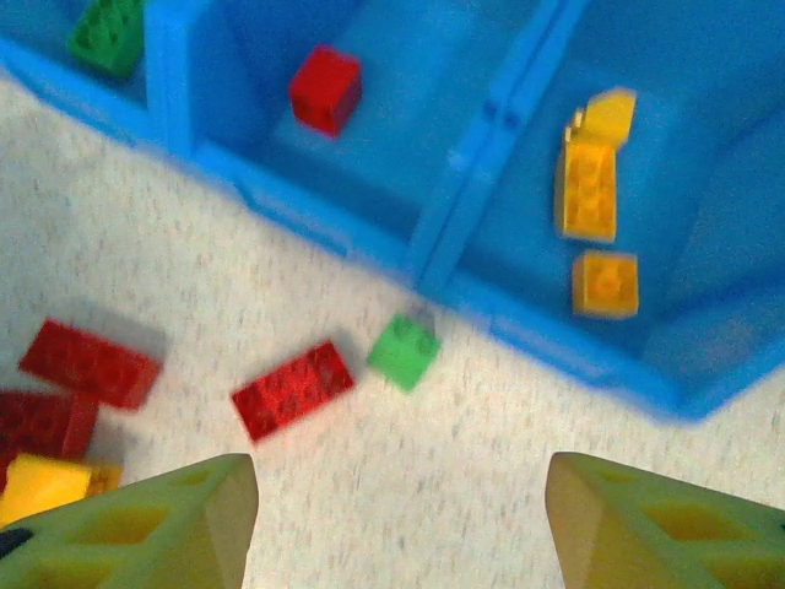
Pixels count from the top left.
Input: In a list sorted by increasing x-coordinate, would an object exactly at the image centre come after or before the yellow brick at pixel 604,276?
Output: before
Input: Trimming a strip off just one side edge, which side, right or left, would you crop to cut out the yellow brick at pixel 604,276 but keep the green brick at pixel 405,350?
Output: right
